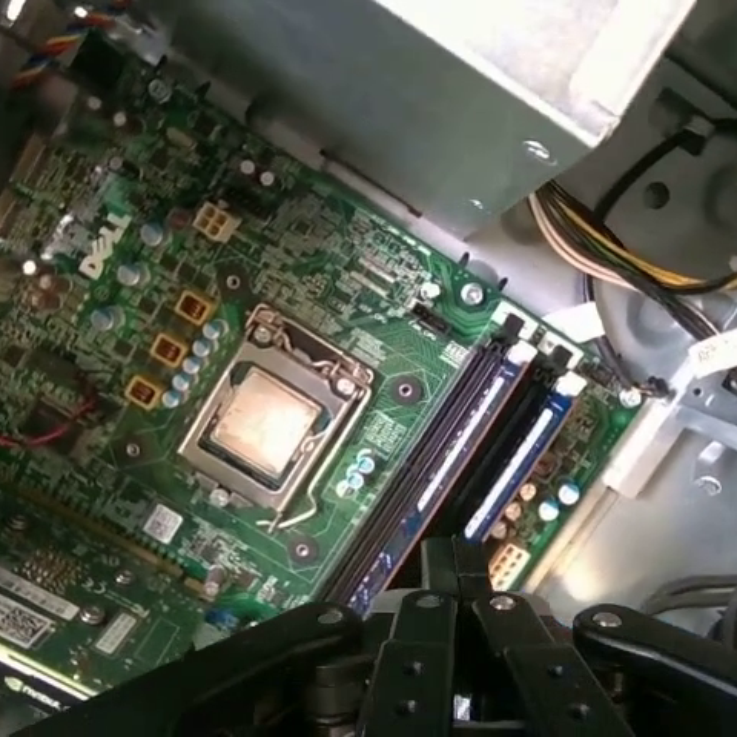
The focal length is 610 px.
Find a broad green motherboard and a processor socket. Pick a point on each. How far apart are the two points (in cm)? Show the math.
Broad green motherboard: pixel (178, 453), depth ≈ 23.0 cm
Processor socket: pixel (284, 406), depth ≈ 22.4 cm
Gap in the image plane ≈ 4.5 cm
Depth gap = 23.0 - 22.4 = 0.6 cm
Total distance = sqrt(gap in the image plane^2 + depth gap^2) = sqrt(4.5^2 + 0.6^2) = 4.5 cm
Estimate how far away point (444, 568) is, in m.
0.143
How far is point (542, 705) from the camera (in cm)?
8.0
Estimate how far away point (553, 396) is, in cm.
21.2
